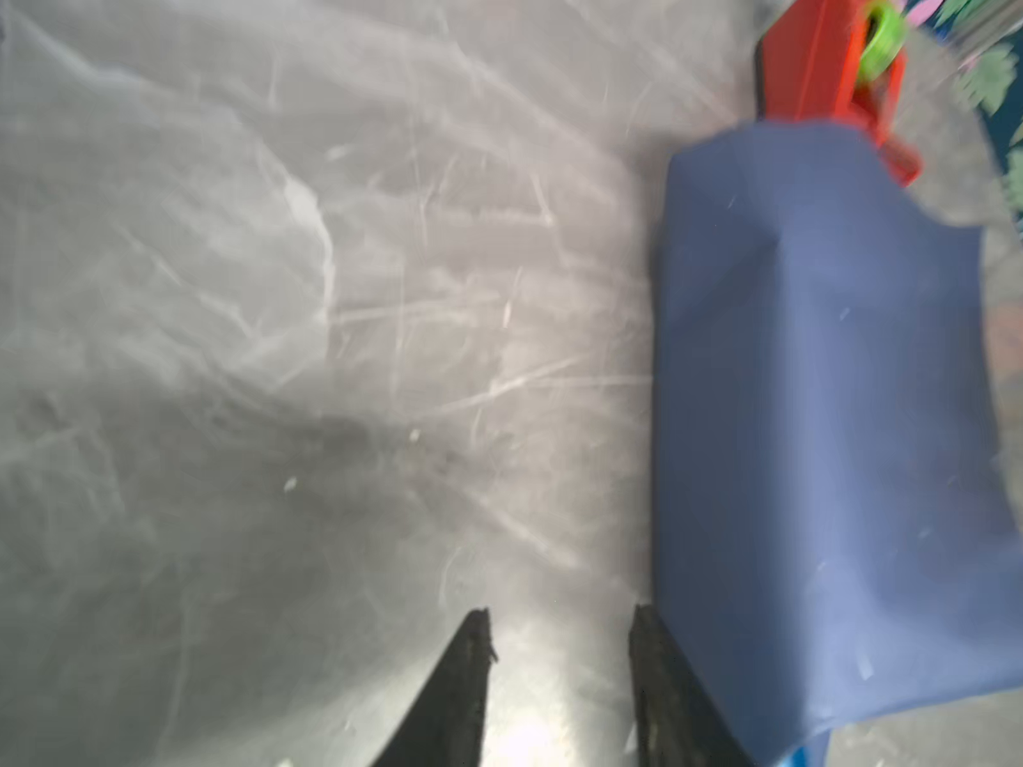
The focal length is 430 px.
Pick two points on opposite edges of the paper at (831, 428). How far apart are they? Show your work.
Physical size ~ 14.8 cm
Endpoints: (653, 470), (990, 392)
Apparent size = sqrt((990 - 653)**2 + (470 - 392)**2) = 346 px
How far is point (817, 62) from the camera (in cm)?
26.9
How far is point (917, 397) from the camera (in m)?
0.161
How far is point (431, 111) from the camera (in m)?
0.191
